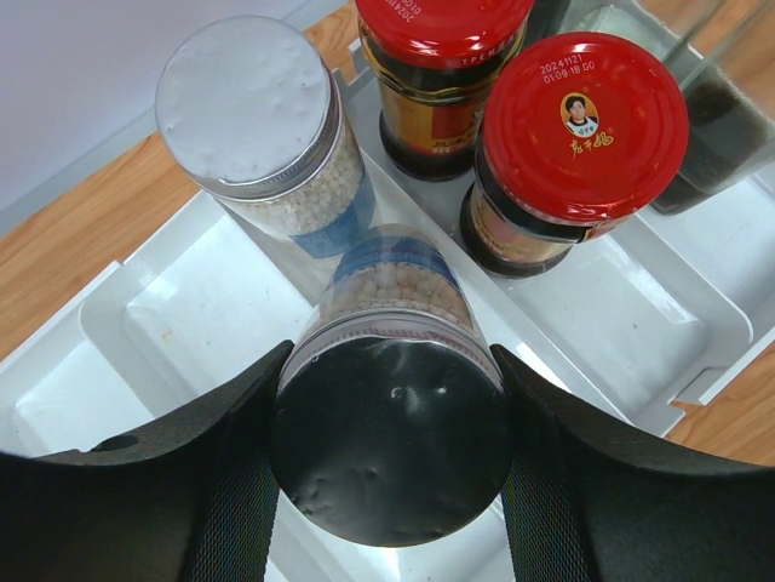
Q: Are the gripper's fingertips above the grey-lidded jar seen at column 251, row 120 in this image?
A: no
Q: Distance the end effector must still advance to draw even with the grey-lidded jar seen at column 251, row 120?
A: around 2.1in
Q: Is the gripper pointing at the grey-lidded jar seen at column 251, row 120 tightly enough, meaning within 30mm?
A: no
